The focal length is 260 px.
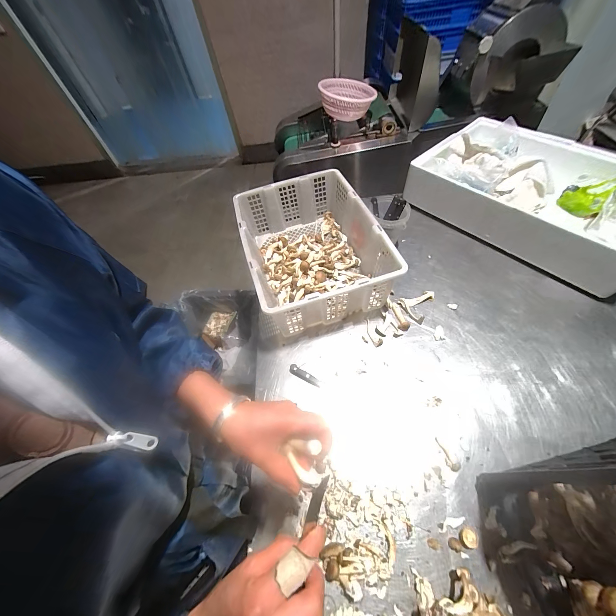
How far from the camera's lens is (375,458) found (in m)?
0.538

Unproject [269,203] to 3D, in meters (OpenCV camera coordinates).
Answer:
(-0.134, -0.361, 0.895)

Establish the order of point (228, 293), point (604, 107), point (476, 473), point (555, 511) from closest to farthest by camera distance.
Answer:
1. point (555, 511)
2. point (476, 473)
3. point (228, 293)
4. point (604, 107)

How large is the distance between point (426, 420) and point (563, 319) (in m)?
0.511

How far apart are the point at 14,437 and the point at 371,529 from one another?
542mm

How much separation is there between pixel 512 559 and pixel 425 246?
76.5 cm

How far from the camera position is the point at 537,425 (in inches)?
21.98

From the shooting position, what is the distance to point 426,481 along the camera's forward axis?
0.506 m

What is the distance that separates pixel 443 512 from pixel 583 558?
0.185 m

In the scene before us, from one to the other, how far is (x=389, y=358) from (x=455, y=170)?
718 mm

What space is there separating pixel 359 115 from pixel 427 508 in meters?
1.665

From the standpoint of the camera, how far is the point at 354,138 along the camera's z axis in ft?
4.702

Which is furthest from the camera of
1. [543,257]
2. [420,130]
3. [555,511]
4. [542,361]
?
[420,130]

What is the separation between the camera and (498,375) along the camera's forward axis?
624mm

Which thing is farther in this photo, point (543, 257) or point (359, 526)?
point (543, 257)

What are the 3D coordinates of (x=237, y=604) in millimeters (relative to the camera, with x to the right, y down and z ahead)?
(-60, 251, 219)

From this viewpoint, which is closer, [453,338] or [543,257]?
[453,338]

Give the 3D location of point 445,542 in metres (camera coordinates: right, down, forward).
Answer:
(0.245, 0.418, 0.462)

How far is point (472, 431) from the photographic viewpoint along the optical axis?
56.0 centimetres

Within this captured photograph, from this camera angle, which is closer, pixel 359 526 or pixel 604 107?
pixel 359 526

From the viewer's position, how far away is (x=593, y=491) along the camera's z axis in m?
0.365

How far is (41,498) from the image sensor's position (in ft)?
0.561

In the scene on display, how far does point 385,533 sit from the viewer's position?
46.8 centimetres
